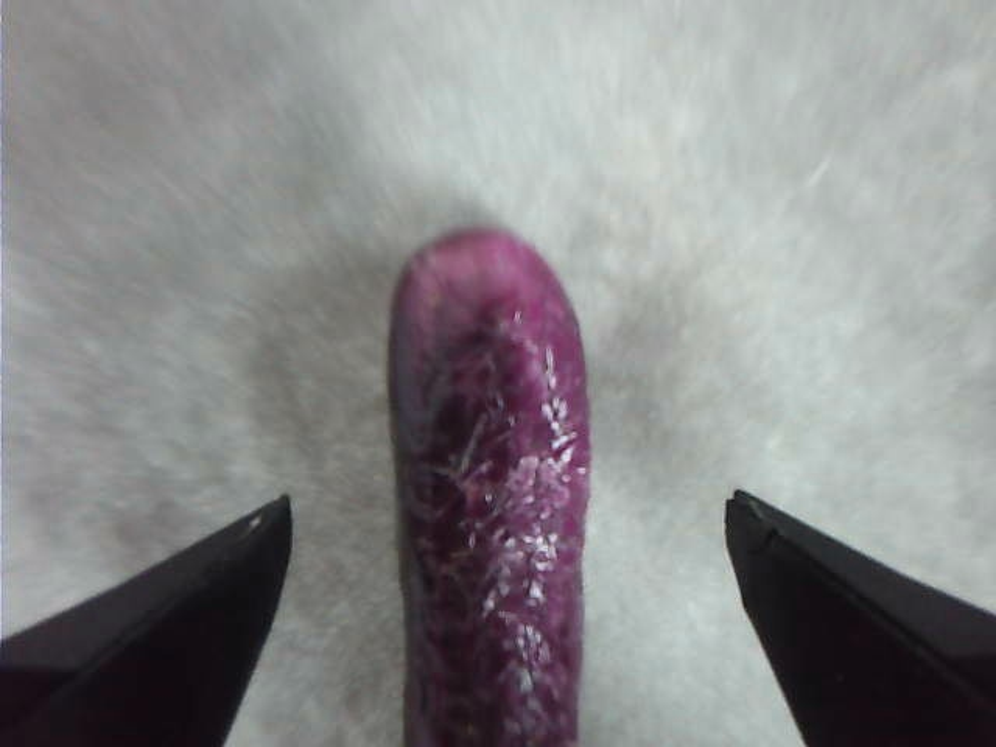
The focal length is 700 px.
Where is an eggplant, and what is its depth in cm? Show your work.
Position in the image: (490, 498)
Edges: (398, 493), (589, 485)
Size in pixels = √((589 − 398)² + (493 − 485)²) = 191 px
True size ≈ 4.1 cm
Depth = focal length × true size / size in pixels = 700 × 4.1 / 191 = 15.0 cm
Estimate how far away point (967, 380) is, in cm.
17.8
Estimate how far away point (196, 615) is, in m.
0.098
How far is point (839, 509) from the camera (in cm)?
17.5
